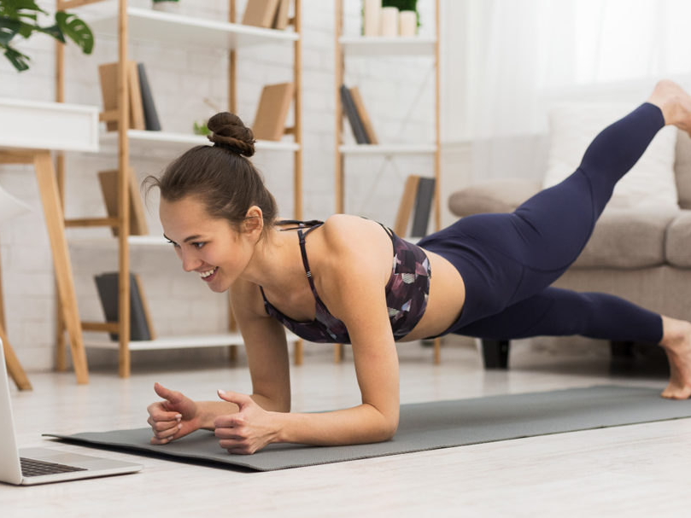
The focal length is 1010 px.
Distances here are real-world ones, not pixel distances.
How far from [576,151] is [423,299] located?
2.08 m

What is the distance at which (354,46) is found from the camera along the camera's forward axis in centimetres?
400

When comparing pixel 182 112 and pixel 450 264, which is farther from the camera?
pixel 182 112

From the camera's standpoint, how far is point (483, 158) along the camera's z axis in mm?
4551

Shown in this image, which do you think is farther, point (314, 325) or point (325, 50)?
point (325, 50)

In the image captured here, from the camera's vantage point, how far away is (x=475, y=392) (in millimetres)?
2793

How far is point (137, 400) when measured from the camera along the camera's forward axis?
2562 millimetres

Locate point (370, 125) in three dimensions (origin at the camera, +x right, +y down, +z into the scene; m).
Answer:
(0.10, -0.53, 3.99)

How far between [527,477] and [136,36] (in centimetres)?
270

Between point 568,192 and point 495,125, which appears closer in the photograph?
point 568,192

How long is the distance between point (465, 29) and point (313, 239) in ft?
10.5

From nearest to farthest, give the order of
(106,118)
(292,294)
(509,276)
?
1. (292,294)
2. (509,276)
3. (106,118)

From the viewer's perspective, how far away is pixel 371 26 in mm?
3939

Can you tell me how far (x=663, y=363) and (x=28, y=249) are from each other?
7.49ft

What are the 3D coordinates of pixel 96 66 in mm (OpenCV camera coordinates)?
(-892, -688, 3625)

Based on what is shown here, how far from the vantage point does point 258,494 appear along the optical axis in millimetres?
1334

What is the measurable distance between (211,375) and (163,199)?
1.85 m

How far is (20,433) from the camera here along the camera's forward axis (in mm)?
1981

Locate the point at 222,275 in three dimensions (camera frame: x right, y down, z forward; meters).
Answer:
(-0.20, 0.03, 1.61)

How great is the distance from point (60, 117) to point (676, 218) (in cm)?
182

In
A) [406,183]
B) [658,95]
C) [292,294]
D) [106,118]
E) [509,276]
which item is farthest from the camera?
[406,183]

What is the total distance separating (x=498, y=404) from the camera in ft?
7.95

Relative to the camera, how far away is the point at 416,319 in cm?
189
